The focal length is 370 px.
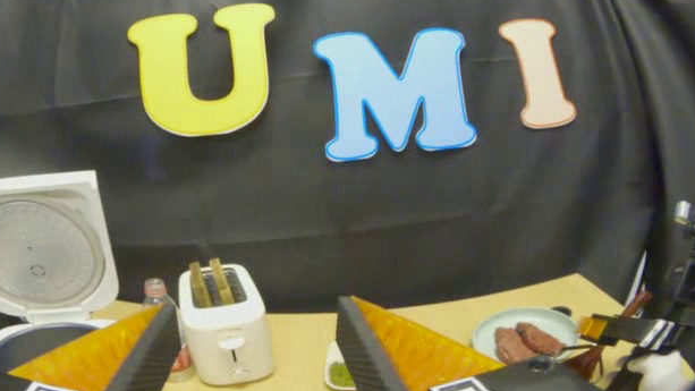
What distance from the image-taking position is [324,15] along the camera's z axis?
745 mm

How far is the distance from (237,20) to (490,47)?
0.626 m

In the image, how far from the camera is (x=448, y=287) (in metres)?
0.913

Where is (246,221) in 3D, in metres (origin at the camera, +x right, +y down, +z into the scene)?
(-0.233, 0.073, 0.824)

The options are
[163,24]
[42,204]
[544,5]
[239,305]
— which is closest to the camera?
[42,204]

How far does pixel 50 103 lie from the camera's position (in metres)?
0.675

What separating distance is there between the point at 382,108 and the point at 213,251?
1.823 ft

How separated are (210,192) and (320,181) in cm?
25.8

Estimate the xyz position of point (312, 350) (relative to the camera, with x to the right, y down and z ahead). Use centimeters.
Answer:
(-5.1, 35.6, 66.9)

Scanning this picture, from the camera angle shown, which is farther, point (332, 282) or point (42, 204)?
point (332, 282)

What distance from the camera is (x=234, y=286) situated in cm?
61.2

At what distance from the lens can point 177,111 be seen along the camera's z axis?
2.436 ft

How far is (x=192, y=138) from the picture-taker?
0.764 m

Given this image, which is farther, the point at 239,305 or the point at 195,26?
the point at 195,26

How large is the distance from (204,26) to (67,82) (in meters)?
0.409

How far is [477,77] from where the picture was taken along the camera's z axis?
31.43 inches

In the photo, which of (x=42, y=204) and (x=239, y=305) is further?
(x=239, y=305)

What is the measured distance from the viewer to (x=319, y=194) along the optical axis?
82.6 cm

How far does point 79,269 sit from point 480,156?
860 mm

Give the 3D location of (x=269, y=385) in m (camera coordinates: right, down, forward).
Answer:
(-0.111, 0.391, 0.556)

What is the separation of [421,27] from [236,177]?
60.0cm

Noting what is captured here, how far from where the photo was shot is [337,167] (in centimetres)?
81.5

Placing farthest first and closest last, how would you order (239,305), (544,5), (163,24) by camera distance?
1. (544,5)
2. (163,24)
3. (239,305)
